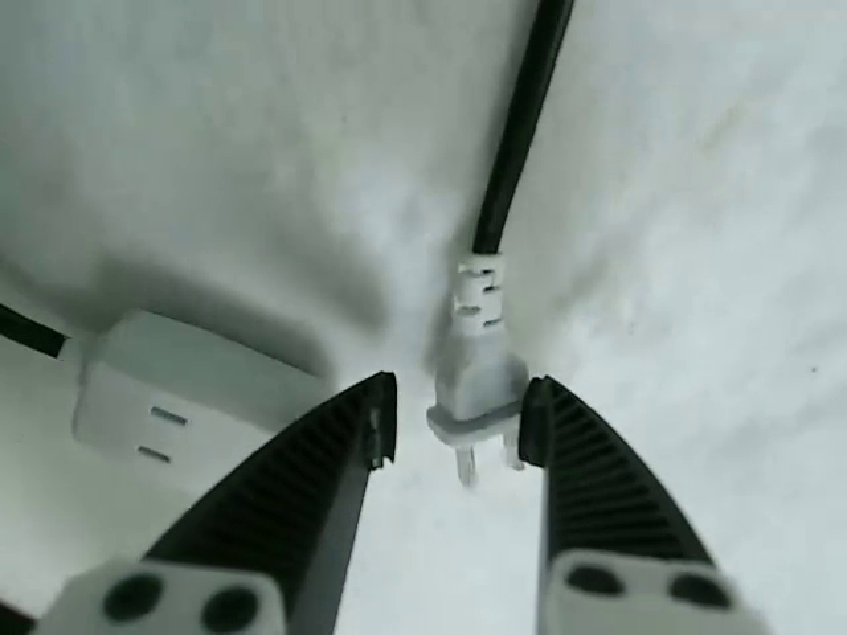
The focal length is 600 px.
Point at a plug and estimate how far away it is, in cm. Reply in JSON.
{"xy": [481, 377], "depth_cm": 12.5}
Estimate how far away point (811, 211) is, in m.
0.111
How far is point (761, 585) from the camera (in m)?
0.164
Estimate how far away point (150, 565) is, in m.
0.076
